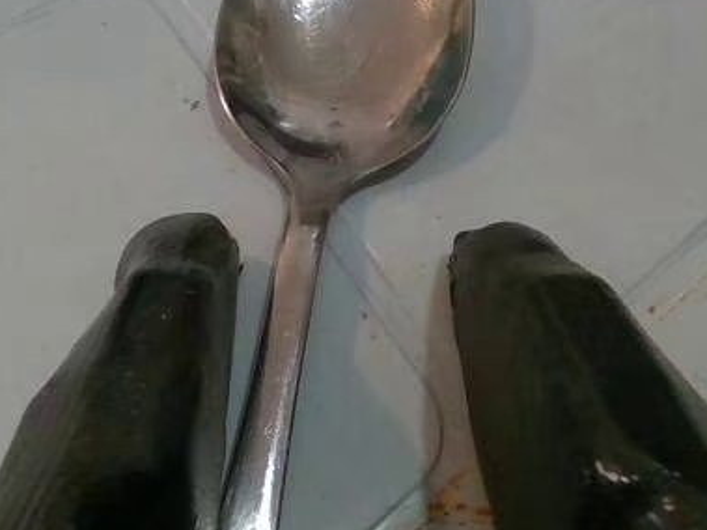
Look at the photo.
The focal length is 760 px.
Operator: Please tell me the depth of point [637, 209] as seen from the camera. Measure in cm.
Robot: It's about 11.3cm away.
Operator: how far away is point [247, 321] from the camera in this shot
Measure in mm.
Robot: Approximately 98mm.
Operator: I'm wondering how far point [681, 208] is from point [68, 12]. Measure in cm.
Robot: Estimated: 10.5cm.
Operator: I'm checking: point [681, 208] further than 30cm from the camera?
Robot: no
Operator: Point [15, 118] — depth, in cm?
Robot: It's 11.3cm away.
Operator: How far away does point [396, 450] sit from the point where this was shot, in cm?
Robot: Close to 9.4cm.
